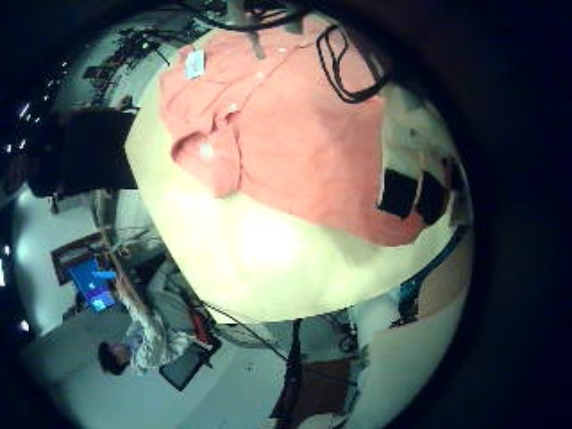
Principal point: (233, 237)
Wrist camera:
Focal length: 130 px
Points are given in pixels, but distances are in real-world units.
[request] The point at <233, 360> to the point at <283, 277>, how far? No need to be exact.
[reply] 196 cm
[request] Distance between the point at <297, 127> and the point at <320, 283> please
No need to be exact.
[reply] 25 cm
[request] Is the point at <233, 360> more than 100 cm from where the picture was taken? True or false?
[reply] true
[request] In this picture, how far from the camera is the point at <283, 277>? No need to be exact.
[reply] 23 cm
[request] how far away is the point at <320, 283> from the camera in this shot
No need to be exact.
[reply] 20 cm
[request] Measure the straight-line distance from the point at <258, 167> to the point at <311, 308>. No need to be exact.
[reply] 28 cm
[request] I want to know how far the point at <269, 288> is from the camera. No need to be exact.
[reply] 26 cm
